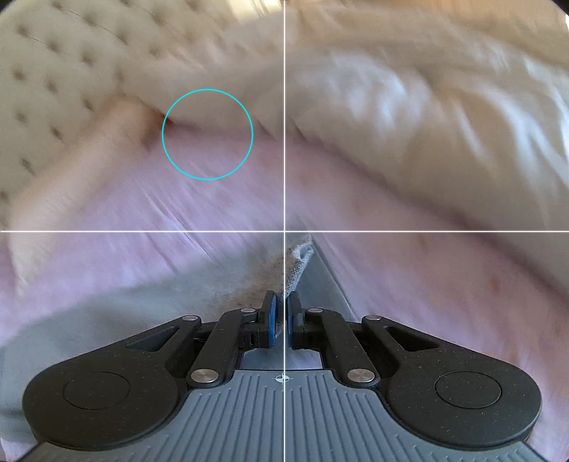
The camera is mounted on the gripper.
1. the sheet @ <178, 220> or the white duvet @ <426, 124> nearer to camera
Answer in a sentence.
Of the sheet @ <178, 220> and the white duvet @ <426, 124>, the camera is closer to the white duvet.
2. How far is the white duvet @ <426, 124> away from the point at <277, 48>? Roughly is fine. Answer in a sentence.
Taking depth into account, the white duvet @ <426, 124> and the point at <277, 48> are 45 centimeters apart.
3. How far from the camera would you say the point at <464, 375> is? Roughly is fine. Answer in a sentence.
The point at <464, 375> appears at a camera distance of 5 centimeters.
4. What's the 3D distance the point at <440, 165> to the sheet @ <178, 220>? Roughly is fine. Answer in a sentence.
The 3D distance between the point at <440, 165> and the sheet @ <178, 220> comes to 30 centimeters.
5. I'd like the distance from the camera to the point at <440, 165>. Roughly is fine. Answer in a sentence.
The range from the camera to the point at <440, 165> is 21 centimeters.
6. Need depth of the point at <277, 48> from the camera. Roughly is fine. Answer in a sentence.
The camera's distance to the point at <277, 48> comes out to 50 centimeters.
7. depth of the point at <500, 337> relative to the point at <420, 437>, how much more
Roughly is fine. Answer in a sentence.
The difference in camera distance, the point at <500, 337> minus the point at <420, 437>, is 10 centimeters.
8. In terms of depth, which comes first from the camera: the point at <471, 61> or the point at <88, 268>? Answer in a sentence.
Of the point at <88, 268> and the point at <471, 61>, the one nearer the lens is the point at <471, 61>.
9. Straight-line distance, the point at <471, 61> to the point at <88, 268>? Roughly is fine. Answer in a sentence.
As the crow flies, the point at <471, 61> to the point at <88, 268> is 65 centimeters.
